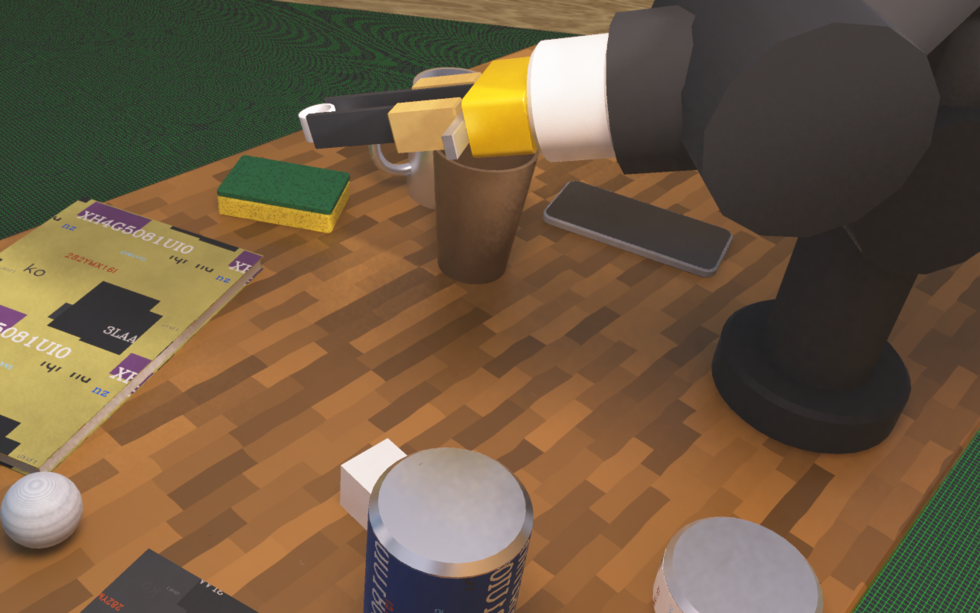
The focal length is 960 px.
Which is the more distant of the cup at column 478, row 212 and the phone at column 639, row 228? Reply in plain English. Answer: The phone is farther.
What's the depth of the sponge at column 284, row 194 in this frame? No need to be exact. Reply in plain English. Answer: It's roughly 30 inches from the lens.
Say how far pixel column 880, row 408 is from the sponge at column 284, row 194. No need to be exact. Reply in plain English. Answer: That's roughly 18 inches.
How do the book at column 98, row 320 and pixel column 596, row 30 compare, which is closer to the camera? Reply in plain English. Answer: It's the book at column 98, row 320.
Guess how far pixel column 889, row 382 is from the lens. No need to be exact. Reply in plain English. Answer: The depth is 26 inches.
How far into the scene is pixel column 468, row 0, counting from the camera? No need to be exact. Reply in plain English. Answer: About 129 inches.
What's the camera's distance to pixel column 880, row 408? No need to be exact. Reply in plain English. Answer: 25 inches.
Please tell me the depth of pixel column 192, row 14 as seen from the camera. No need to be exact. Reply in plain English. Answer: It's about 122 inches away.
